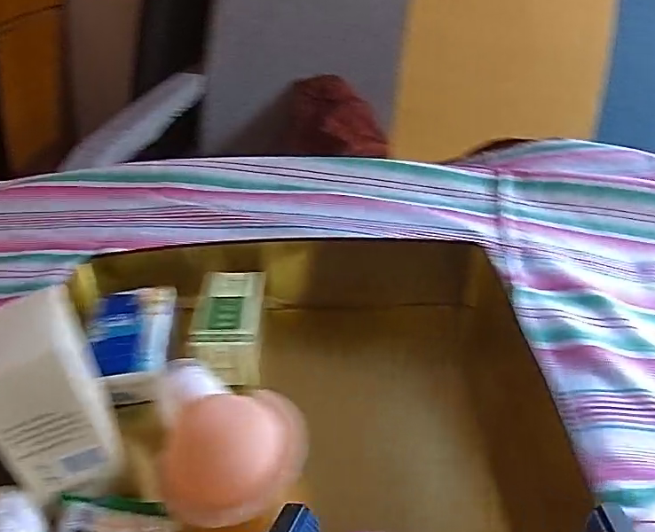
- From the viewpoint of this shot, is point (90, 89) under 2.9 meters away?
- yes
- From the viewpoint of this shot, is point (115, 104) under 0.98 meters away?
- no
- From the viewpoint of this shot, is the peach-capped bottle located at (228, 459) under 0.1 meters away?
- no
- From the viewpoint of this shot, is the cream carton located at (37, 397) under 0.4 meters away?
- yes
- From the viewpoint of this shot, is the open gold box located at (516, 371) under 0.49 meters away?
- yes
